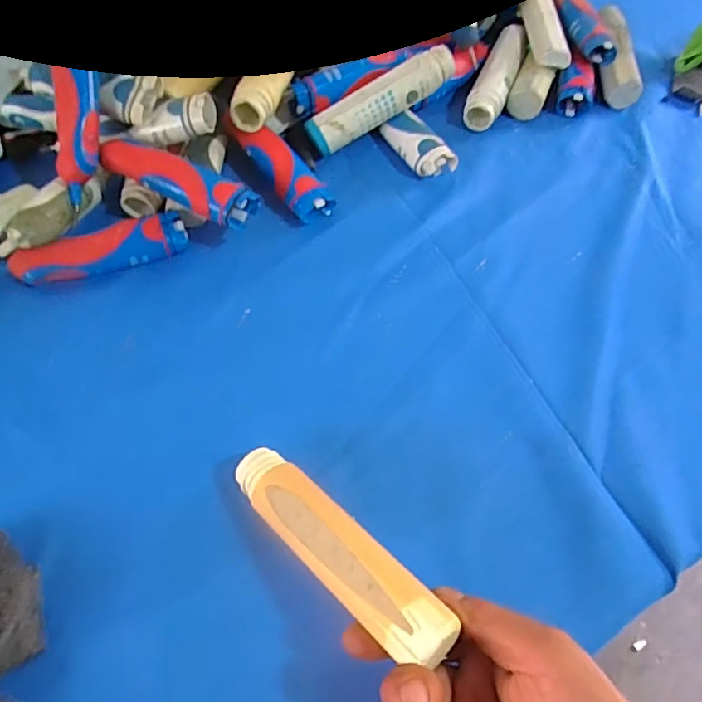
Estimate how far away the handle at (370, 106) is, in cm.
50.8
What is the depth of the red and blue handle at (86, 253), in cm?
43.5
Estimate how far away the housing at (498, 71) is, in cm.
57.1
